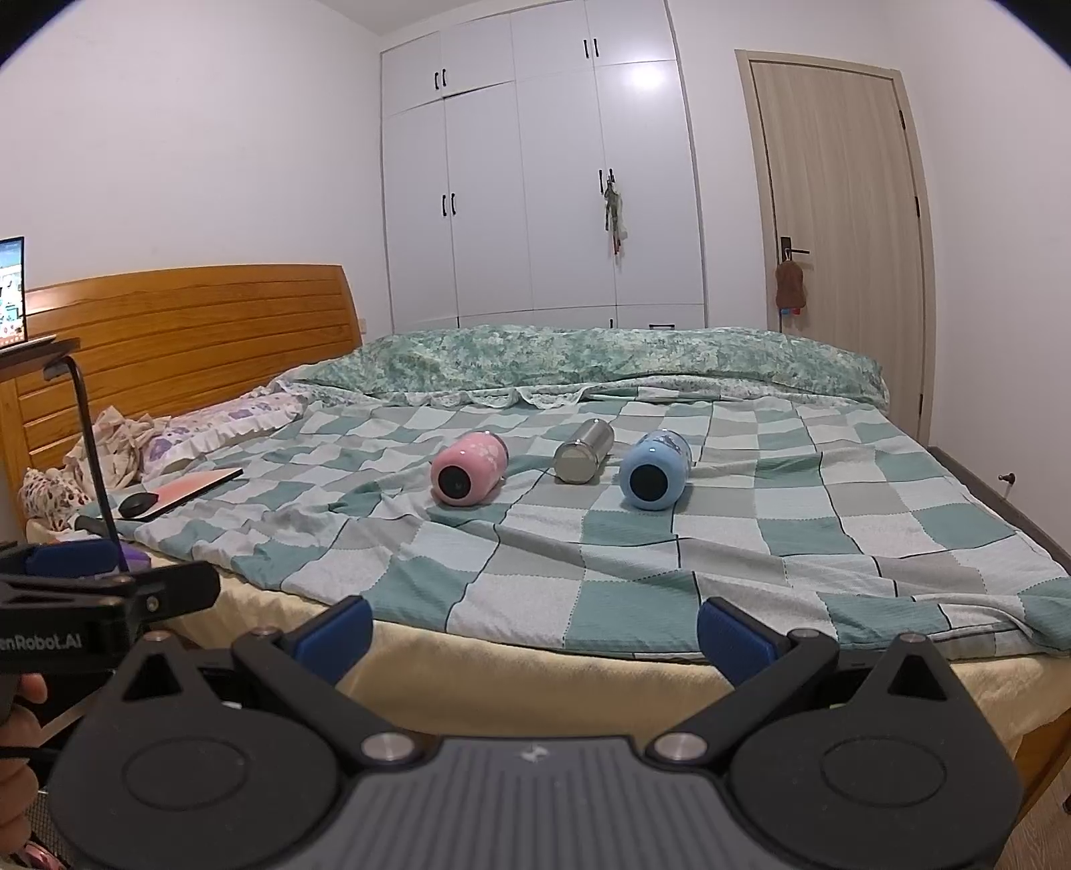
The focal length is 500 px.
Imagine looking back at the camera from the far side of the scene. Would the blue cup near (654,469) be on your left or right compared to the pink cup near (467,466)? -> left
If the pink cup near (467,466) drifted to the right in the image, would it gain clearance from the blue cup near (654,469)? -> no
